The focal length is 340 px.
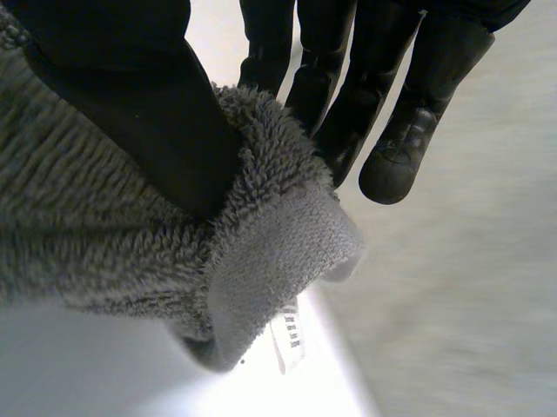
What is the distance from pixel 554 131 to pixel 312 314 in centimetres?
43.8

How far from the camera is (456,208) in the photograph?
0.509m

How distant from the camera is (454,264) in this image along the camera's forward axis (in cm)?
48.7

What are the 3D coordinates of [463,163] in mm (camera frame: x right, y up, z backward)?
(289, 65, -524)

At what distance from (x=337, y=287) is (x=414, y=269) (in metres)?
0.124

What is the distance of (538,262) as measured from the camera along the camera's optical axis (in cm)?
44.0

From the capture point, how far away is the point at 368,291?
1.754 feet

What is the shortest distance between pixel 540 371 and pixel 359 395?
0.742 feet

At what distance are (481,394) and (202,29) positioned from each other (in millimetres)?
746

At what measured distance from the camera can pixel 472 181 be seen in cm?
51.0

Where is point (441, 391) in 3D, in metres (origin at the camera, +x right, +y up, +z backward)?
(0.219, -0.245, -0.448)

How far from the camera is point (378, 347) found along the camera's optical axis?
1.647 ft

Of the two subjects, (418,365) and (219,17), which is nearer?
(418,365)

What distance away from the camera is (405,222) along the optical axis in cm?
54.0

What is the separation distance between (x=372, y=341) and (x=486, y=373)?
5.71 inches

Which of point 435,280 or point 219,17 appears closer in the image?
point 435,280

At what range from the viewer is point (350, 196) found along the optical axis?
1.968 feet

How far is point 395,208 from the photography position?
555 mm

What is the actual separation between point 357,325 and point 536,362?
0.222 meters

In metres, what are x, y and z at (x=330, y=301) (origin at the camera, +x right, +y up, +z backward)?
(0.089, -0.157, -0.558)
